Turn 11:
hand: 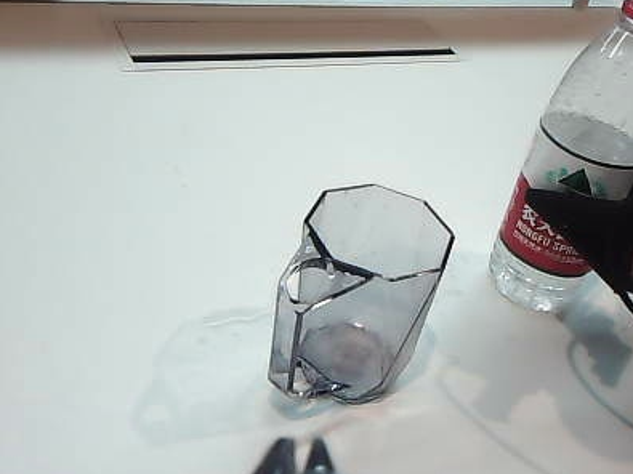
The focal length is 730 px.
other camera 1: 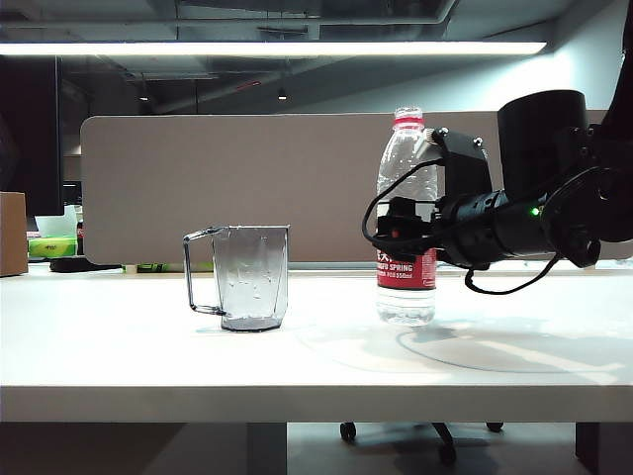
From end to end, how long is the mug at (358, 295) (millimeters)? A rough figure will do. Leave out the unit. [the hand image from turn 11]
122

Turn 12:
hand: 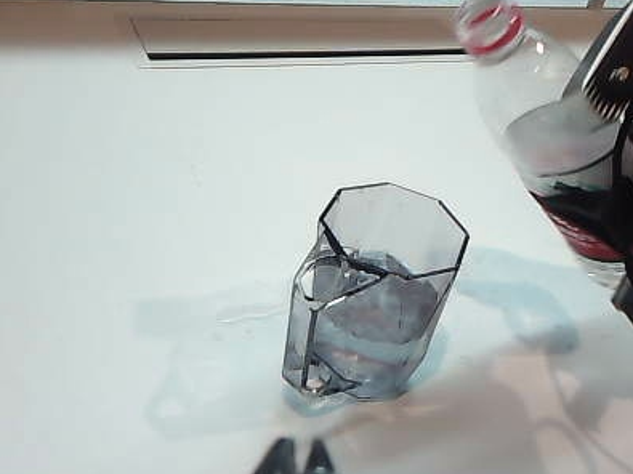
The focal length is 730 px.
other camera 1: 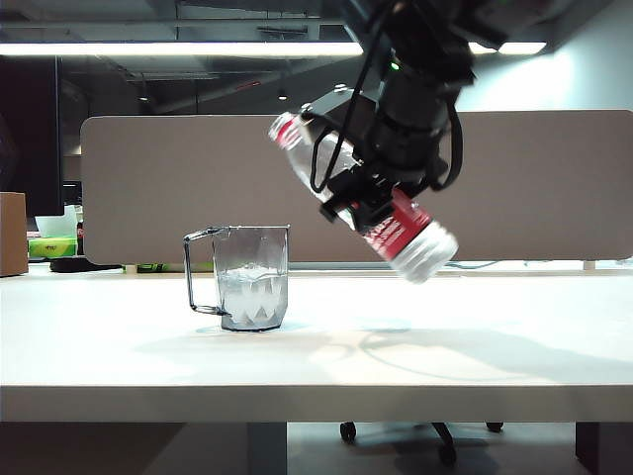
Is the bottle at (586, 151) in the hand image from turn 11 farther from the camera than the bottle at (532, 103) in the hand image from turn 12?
yes

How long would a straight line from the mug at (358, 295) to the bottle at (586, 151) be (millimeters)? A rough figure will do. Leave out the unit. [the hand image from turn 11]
171

